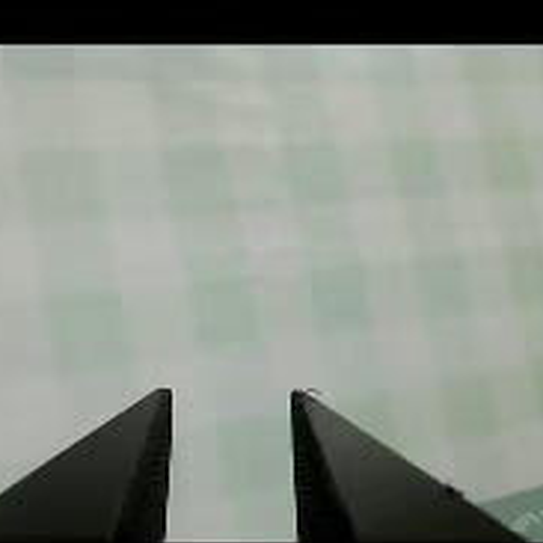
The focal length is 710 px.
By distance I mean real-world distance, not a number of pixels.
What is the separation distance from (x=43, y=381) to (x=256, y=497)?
13.2 cm

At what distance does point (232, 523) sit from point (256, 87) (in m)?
0.258

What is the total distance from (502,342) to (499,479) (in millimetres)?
90

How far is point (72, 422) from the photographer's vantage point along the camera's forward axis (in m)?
0.354

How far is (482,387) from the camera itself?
0.469 m

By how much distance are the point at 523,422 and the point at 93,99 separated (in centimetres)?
34.1

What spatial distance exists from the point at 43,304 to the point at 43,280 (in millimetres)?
12

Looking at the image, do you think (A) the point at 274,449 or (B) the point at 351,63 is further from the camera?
(B) the point at 351,63

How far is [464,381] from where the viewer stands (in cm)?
46.3

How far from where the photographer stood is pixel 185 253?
400mm

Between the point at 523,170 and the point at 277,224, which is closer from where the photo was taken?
the point at 277,224

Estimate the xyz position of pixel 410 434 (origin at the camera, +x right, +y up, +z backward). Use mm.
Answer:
(86, -100, -438)

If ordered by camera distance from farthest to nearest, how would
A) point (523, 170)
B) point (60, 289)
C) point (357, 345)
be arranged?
point (523, 170)
point (357, 345)
point (60, 289)

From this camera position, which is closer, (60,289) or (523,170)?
(60,289)

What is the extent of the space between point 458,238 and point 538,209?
0.080 meters

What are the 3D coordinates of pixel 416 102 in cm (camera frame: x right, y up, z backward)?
(9.9, 11.5, -49.5)

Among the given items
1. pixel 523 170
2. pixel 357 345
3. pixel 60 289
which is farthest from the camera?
pixel 523 170

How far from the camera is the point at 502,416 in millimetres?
471

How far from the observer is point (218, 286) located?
1.327ft

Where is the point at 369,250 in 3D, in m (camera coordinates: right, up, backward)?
(0.062, 0.013, -0.454)

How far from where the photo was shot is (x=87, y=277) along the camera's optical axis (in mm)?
374

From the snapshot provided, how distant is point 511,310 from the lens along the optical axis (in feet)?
1.618

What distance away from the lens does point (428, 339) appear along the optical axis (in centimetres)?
45.9
